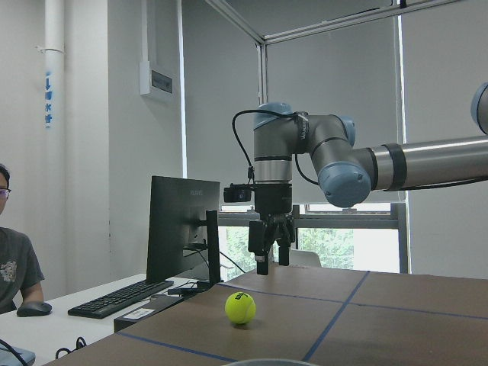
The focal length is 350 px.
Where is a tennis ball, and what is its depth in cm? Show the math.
Location: (239, 304)
Endpoints: (240, 292), (240, 323)
Size in the image = 323 - 292 = 31 px
True size ≈ 6.5 cm
Distance from the camera = focal length * true size / size in the image = 350 * 6.5 / 31 = 73.4 cm
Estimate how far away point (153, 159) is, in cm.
272.1
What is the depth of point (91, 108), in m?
2.40
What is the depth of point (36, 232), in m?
2.49
